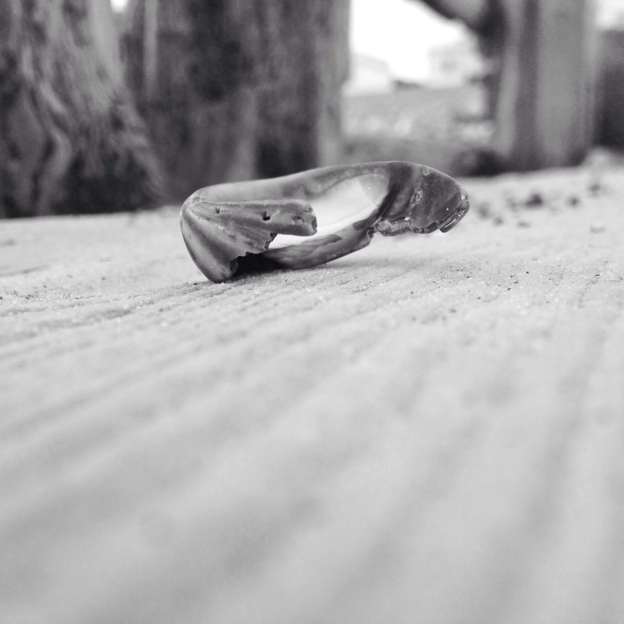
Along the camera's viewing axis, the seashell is thirteen centimetres out.
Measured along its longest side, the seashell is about four centimetres.
